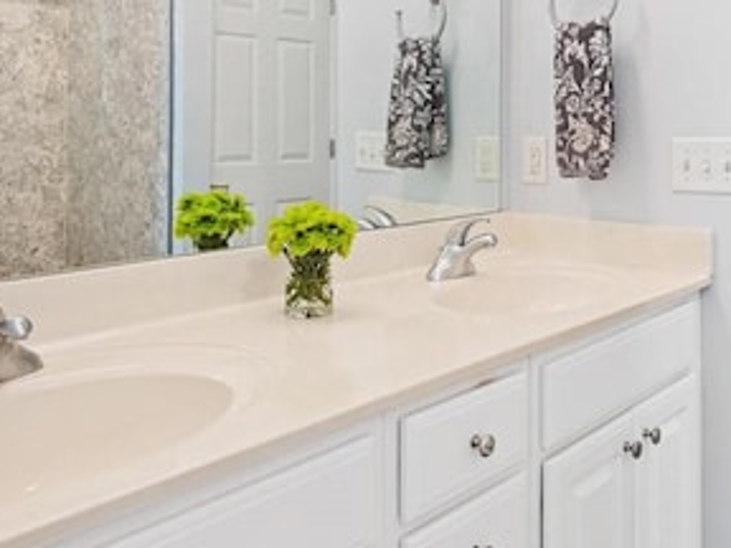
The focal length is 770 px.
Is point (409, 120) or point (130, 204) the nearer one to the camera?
point (130, 204)

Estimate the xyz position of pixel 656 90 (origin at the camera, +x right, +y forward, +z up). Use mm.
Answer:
(645, 1615, 408)

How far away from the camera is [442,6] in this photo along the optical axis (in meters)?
1.82

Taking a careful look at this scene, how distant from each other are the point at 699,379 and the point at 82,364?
1.18 meters

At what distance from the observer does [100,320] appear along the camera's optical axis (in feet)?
4.20

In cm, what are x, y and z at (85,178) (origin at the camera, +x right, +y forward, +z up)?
(-43, 126, 15)

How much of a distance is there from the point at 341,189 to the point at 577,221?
591 millimetres

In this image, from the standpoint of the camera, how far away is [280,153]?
4.98 ft

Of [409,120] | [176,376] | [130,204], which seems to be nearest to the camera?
[176,376]

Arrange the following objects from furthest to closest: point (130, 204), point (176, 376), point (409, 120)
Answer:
point (409, 120)
point (130, 204)
point (176, 376)

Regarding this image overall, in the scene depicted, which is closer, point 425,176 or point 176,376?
point 176,376

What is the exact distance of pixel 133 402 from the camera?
1.10 metres

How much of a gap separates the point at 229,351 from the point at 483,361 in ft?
1.20

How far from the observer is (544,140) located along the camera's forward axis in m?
1.88

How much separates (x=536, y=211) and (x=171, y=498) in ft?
4.43

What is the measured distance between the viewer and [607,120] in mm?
1637

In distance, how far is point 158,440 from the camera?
1.08 meters

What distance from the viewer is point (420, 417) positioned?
100cm

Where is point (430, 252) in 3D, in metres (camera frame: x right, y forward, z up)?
(0.16, 1.83, 0.06)

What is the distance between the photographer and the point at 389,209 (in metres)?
1.76

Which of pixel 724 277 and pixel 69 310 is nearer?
pixel 69 310

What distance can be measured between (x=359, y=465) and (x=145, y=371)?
0.34 metres

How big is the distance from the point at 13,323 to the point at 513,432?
687mm
